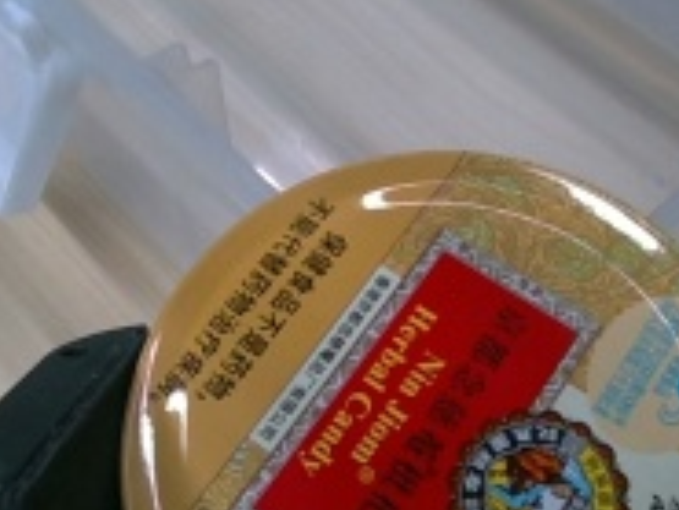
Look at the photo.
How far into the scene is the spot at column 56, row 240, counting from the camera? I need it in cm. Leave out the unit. 27.1
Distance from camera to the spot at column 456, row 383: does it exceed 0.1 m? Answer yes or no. no
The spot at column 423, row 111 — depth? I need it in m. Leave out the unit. 0.304
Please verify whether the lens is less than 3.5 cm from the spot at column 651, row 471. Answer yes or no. no
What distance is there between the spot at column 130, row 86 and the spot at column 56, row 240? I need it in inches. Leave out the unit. 4.4
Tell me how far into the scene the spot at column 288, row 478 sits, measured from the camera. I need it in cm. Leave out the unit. 7.2
